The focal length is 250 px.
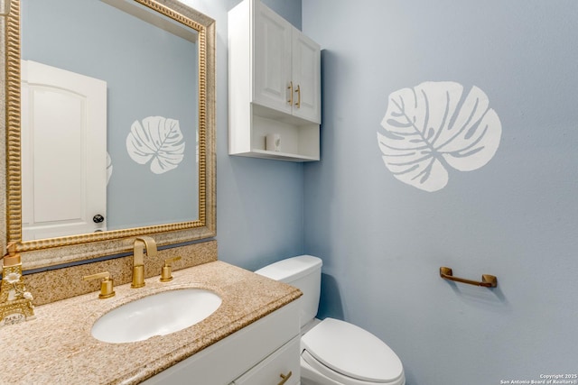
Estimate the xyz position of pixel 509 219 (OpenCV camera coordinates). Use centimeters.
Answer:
(98, 12, 110)

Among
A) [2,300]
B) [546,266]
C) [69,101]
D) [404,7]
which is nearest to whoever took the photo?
[2,300]

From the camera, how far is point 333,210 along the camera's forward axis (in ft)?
5.34

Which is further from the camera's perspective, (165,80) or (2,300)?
(165,80)

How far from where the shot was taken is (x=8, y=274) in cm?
68

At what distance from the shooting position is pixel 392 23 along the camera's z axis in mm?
1385

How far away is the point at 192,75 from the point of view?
116 centimetres

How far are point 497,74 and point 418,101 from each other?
32 cm

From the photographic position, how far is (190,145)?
45.4 inches

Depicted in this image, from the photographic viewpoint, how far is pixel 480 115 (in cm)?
115

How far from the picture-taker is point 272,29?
127 centimetres

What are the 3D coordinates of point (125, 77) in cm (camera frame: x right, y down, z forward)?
(-63, -44, 95)

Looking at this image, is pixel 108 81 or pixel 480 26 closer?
pixel 108 81

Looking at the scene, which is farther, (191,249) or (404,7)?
(404,7)

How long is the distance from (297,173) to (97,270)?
1.21m

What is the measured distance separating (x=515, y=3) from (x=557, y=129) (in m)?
0.58

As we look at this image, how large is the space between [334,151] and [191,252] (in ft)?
3.41

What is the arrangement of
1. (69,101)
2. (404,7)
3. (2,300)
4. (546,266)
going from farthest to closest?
(404,7) → (546,266) → (69,101) → (2,300)

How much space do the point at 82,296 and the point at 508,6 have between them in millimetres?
2054

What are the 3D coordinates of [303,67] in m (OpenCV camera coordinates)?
(0.09, -0.74, 1.47)

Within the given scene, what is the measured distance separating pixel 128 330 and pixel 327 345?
846 mm

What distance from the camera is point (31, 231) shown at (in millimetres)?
765

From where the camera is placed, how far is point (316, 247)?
172 cm
